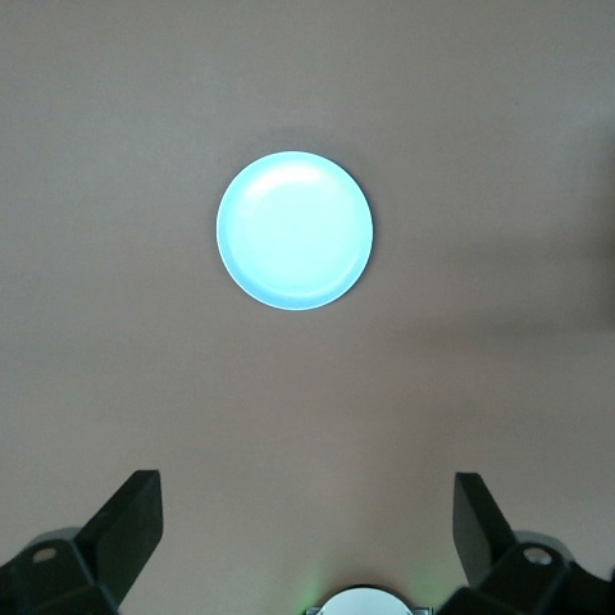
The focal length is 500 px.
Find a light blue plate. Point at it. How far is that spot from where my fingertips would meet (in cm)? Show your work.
Where the fingertips would meet: pixel (307, 500), depth ≈ 16.4 cm
Light blue plate: pixel (296, 231), depth ≈ 59.4 cm
Ahead = object depth - fingertip depth = 59.4 - 16.4 = 43.0 cm
Right of the fingertips ≈ -4.0 cm
Down from the fingertips ≈ -16.0 cm
Distance = √(ahead² + right² + down²) = √(43.0² + (-4.0)² + (-16.0)²) = 46.1 cm
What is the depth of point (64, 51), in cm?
56.6
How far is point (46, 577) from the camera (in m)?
0.097
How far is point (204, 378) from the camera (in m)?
0.651
